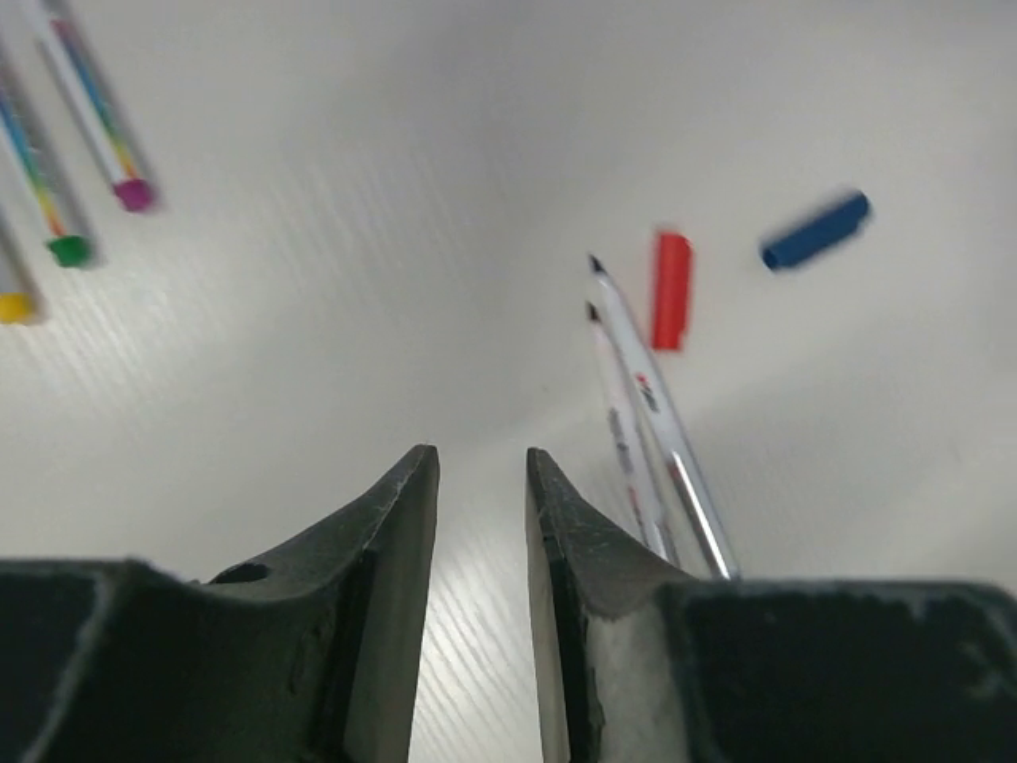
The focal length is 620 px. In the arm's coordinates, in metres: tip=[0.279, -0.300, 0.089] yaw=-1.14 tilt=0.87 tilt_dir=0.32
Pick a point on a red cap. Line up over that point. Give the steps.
Red cap: pixel (672, 282)
Going straight down, the gripper lands at: (485, 435)
Error right in the image ≈ 0.066 m
Error up in the image ≈ 0.055 m
Image right, in the arm's axes = (cos(yaw), sin(yaw)) = (cos(-1.14), sin(-1.14)) = (0.418, -0.909)
Image up, in the arm's axes = (-sin(yaw), cos(yaw)) = (0.909, 0.418)
Move = error right · image right + error up · image up = 0.066 · (0.418, -0.909) + 0.055 · (0.909, 0.418) = (0.078, -0.037) m
Target = tip + move = (0.279, -0.300) + (0.078, -0.037) = (0.357, -0.337) m
Distance to move = √(0.078² + (-0.037)²) = 0.086 m
Already lined up (within 0.02 m)? 0.086 ≥ 0.02, so no
